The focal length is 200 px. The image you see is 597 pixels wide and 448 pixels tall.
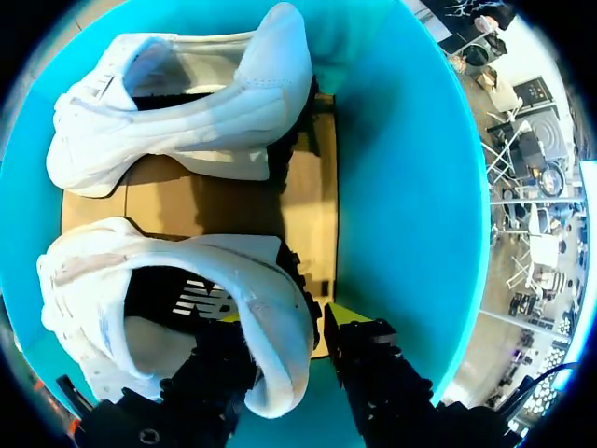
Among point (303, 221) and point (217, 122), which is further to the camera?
point (303, 221)

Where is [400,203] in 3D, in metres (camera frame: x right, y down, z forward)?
(0.055, -0.013, 0.095)

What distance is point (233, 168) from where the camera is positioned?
0.140 m

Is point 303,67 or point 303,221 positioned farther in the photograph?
point 303,221

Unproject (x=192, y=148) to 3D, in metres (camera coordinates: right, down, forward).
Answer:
(-0.066, -0.050, 0.105)

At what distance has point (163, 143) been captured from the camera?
0.086m

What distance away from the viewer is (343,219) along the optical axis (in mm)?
167

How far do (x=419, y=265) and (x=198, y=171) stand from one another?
0.167 m

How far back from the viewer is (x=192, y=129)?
0.080m

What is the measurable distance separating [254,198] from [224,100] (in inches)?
3.91

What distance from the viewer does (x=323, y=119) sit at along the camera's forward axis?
173 mm

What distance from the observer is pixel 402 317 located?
0.087 meters

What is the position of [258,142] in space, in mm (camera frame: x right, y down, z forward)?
(-24, -54, 115)

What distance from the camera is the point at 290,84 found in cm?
7.4

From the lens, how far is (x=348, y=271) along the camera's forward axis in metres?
0.156

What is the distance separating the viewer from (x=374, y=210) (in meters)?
0.121

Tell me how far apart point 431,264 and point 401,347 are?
0.050m

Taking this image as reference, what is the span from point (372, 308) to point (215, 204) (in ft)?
0.479

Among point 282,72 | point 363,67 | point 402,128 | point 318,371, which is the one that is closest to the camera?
point 282,72

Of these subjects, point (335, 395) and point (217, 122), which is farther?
point (335, 395)

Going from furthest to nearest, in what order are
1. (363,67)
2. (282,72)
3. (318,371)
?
(318,371) > (363,67) > (282,72)

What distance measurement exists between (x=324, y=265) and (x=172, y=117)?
0.160 meters

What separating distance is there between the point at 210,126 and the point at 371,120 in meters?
0.103
